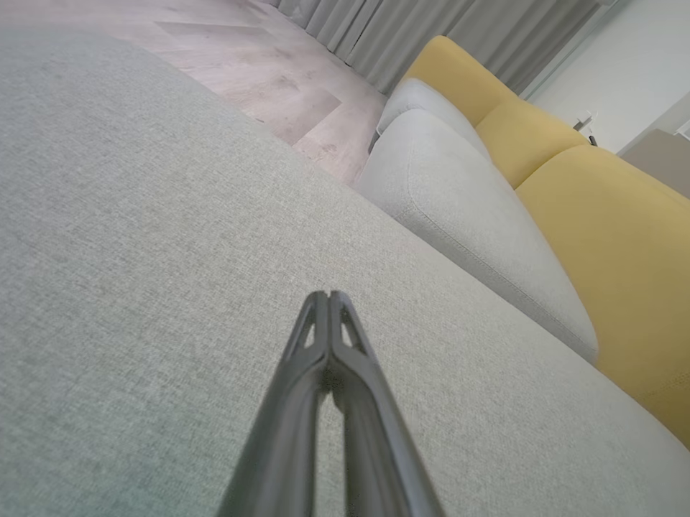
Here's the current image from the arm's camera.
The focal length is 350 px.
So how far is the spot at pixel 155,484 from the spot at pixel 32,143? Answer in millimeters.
181
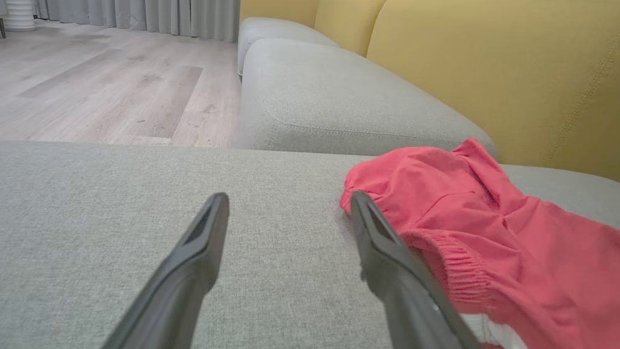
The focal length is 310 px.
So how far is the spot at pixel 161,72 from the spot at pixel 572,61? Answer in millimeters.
1963
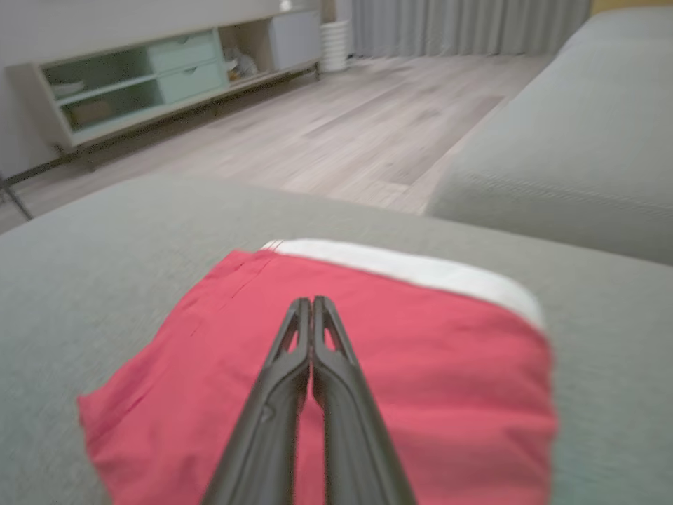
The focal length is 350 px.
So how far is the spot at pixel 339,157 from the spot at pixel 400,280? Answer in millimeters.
1362
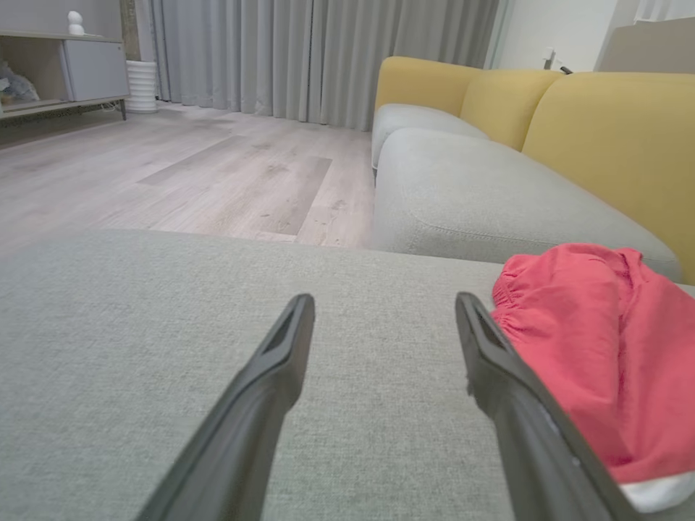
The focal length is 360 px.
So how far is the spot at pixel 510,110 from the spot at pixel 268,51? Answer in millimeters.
2457
